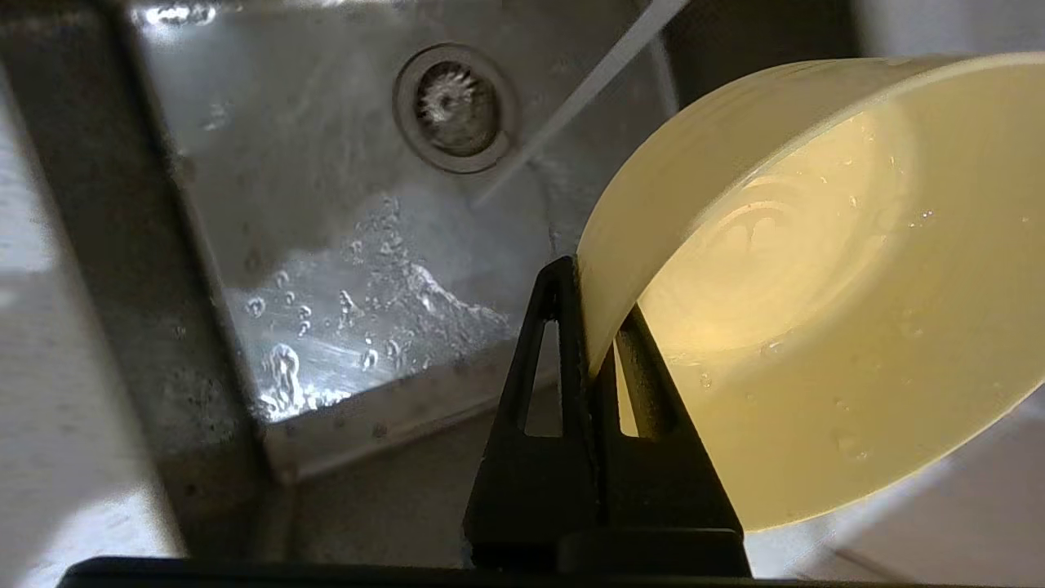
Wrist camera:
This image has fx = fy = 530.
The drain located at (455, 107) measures 11.2 centimeters across.
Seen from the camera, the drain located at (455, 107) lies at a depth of 49.3 centimeters.
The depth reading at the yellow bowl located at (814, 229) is 15.8 centimeters.
